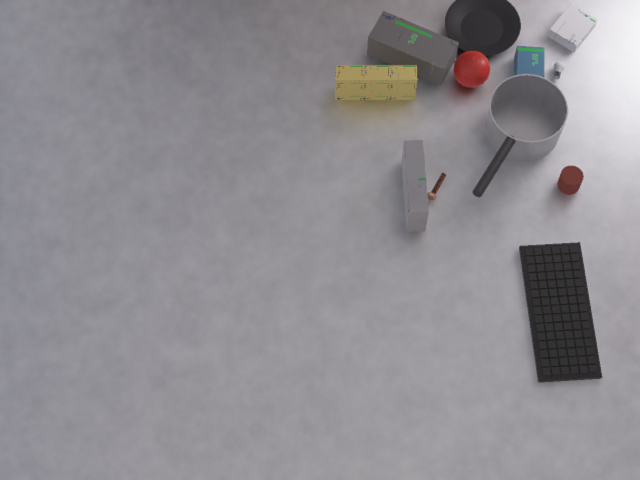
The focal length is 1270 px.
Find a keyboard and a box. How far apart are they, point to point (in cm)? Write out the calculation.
Keyboard: at (559, 312), depth ≈ 262.1 cm
Box: at (412, 47), depth ≈ 282.0 cm
Gap in the image plane ≈ 64.8 cm
Depth gap = 282.0 - 262.1 = 19.9 cm
Straight-line distance = √(gap in the image plane² + depth gap²) = √(64.8² + 19.9²) = 67.8 cm
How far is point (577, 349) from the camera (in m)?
2.587
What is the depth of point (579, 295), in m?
2.639
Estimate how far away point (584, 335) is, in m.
2.600
